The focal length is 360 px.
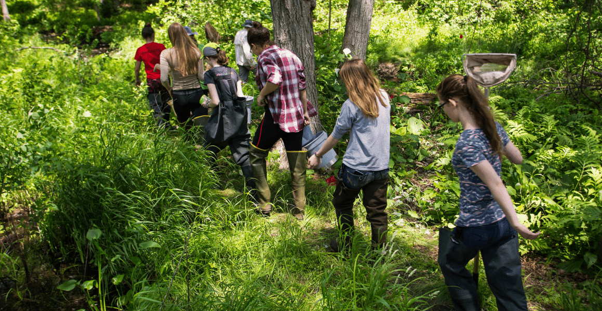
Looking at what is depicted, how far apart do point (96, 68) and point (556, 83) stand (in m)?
9.32

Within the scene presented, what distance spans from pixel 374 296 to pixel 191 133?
3.21 metres

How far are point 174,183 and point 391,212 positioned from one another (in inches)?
87.3

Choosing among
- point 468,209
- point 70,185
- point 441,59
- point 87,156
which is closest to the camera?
point 468,209

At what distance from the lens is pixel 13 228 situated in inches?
132

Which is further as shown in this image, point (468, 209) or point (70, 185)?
point (70, 185)

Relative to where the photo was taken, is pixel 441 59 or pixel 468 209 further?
pixel 441 59

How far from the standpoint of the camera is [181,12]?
33.2 ft

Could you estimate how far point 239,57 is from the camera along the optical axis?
18.3 ft

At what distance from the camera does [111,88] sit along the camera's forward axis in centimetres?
725

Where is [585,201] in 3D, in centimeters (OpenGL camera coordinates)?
(245, -40, -313)

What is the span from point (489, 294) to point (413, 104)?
3.73 metres

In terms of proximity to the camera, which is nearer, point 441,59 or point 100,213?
point 100,213

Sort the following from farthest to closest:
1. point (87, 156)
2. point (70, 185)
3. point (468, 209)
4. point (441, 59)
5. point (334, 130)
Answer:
1. point (441, 59)
2. point (87, 156)
3. point (70, 185)
4. point (334, 130)
5. point (468, 209)

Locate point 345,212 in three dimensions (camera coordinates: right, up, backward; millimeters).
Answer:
(358, -466, -2958)

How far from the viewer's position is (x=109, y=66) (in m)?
9.00

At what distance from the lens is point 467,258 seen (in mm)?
2125

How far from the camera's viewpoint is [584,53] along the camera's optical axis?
5745 mm

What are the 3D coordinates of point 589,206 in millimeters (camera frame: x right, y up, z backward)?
(2318, -406, -2922)

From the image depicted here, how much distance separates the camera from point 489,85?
320 centimetres

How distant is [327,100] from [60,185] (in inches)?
124

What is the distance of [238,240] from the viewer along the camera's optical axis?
3172 millimetres

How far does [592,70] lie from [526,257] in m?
4.11
